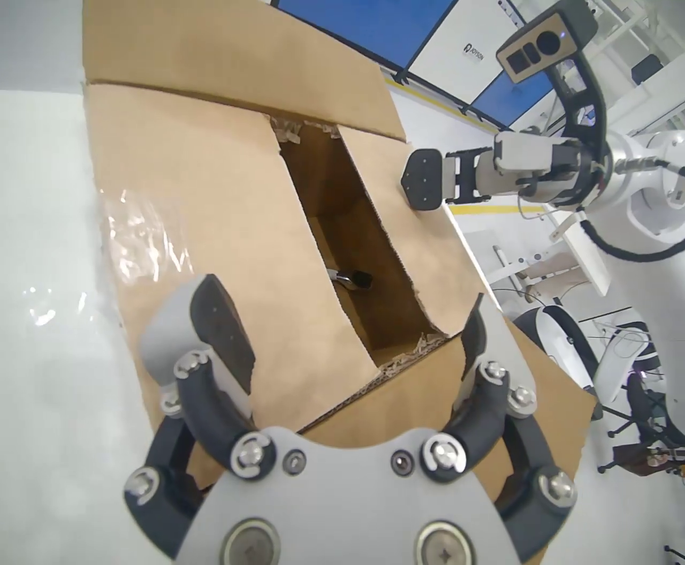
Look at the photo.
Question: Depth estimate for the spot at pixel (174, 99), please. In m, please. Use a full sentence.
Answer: The depth of the spot at pixel (174, 99) is 0.163m.

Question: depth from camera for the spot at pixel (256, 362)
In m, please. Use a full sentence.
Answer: The spot at pixel (256, 362) appears at a camera distance of 0.130m.

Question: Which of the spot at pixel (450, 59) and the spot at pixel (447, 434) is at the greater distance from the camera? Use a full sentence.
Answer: Comparing how far the spot at pixel (450, 59) and the spot at pixel (447, 434) are from the camera, the farther is the spot at pixel (450, 59).

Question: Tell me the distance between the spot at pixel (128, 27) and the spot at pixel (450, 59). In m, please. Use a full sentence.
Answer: The real-world distance between the spot at pixel (128, 27) and the spot at pixel (450, 59) is approximately 3.651m.

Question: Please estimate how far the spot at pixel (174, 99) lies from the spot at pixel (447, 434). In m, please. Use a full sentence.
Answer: distance from the spot at pixel (174, 99) to the spot at pixel (447, 434) is roughly 0.238m

